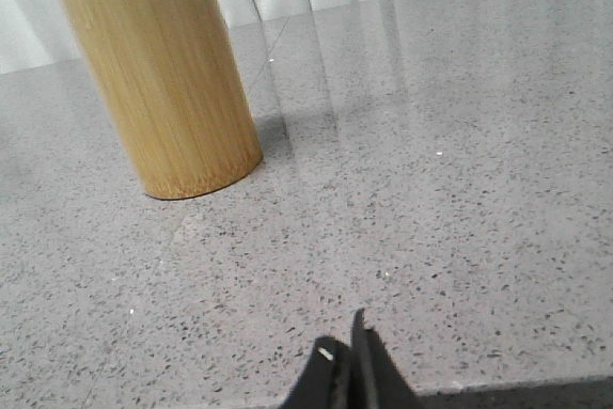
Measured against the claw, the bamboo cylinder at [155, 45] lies left.
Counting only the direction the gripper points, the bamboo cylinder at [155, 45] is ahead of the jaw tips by 18.9 cm.
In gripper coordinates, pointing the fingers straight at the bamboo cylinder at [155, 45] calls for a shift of 9.8 cm left and 6.5 cm up.
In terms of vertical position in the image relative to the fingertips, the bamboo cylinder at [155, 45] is further up.
